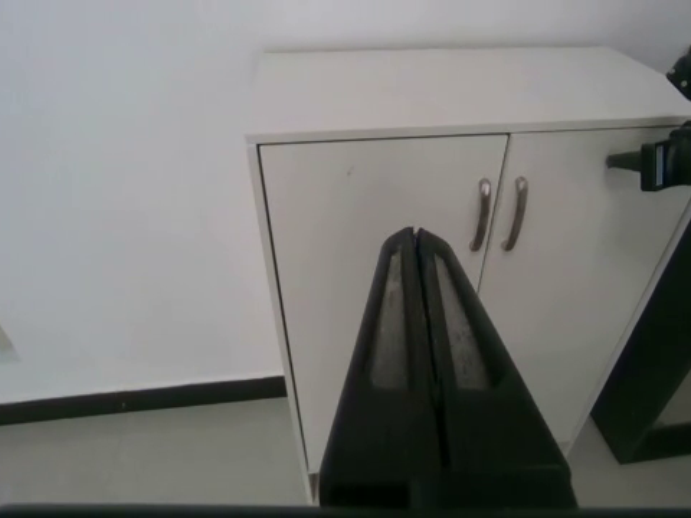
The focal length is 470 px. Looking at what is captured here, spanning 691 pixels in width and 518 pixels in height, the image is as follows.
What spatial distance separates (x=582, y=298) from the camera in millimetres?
593

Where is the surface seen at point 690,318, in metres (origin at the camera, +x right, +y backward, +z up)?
(0.538, -0.692, -0.093)

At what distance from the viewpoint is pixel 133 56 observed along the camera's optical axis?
0.626m

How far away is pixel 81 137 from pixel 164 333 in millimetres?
399

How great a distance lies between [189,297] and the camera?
878 mm

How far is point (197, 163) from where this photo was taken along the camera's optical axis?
72.0 cm

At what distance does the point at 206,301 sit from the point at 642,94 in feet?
2.463

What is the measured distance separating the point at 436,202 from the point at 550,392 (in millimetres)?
433

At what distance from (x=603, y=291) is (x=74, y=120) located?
75.0 centimetres

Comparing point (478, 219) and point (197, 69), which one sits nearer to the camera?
point (478, 219)

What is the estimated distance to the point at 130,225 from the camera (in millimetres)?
776

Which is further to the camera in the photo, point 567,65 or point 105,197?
point 105,197

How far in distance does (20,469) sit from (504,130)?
1109mm

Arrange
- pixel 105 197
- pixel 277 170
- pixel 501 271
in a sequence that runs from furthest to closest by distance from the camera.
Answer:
pixel 105 197
pixel 501 271
pixel 277 170

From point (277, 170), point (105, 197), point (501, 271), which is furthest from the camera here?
point (105, 197)

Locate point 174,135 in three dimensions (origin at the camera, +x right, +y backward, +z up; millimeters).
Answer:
(-244, -693, 177)

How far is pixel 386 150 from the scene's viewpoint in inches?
16.97

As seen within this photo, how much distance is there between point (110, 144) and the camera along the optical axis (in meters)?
0.694

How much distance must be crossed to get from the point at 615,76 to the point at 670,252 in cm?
22.7

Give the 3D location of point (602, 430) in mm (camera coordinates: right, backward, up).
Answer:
(549, -959, -368)

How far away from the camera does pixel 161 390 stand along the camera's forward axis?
1.019 meters

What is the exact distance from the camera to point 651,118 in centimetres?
44.5

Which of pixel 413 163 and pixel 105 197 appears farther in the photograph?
pixel 105 197
